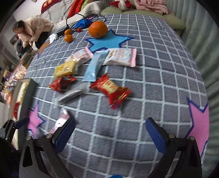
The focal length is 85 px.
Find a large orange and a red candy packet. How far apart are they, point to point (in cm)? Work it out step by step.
Large orange: pixel (98, 29), depth ≈ 20.1 cm
Red candy packet: pixel (111, 90), depth ≈ 13.4 cm
Offset in the image plane ≈ 19.4 cm
Depth offset = 20.1 - 13.4 = 6.7 cm
Straight-line distance = sqrt(offset in the image plane^2 + depth offset^2) = sqrt(19.4^2 + 6.7^2) = 20.5 cm
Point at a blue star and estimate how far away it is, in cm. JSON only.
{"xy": [108, 40], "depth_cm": 23.1}
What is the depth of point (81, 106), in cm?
16.4
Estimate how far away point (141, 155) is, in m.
0.113
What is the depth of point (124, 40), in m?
0.219
